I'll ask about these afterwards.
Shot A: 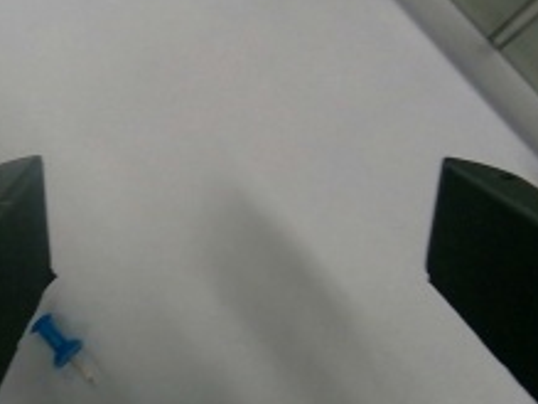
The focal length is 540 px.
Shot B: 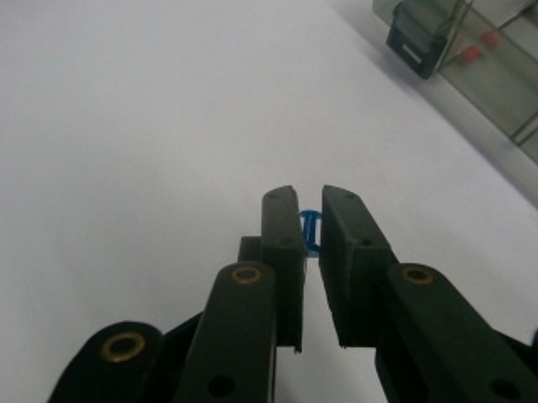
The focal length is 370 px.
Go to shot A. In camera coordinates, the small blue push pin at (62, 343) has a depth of 0.14 m.
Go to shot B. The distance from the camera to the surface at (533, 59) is 0.12 m.
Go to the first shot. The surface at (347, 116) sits 0.17 m from the camera.
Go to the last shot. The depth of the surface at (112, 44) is 0.20 m.
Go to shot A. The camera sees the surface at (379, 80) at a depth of 0.17 m.
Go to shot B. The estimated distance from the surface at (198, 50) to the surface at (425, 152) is 0.13 m.
